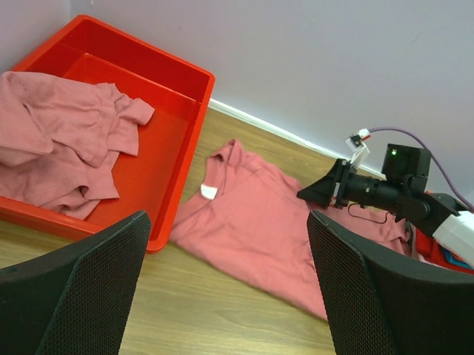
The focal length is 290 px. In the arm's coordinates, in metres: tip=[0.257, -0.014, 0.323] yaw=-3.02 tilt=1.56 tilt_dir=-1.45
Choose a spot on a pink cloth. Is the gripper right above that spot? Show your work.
Pink cloth: pixel (249, 231)
Spot straight below the gripper: (132, 335)
Gap right in the picture ~ 0.164 m
Gap up in the picture ~ 0.185 m
Picture right, in the arm's axes = (cos(yaw), sin(yaw)) = (cos(-3.02), sin(-3.02)) = (-0.993, -0.121)
Picture up, in the arm's axes = (-sin(yaw), cos(yaw)) = (0.121, -0.993)
Move = gap right * picture right + gap up * picture up = 0.164 * (-0.993, -0.121) + 0.185 * (0.121, -0.993) = (-0.140, -0.204) m
Goal = tip + move = (0.257, -0.014) + (-0.140, -0.204) = (0.117, -0.218) m
Distance to move = sqrt((-0.140)**2 + (-0.204)**2) = 0.247 m
Lined up (within 0.02 m)? 0.247 >= 0.02, so no
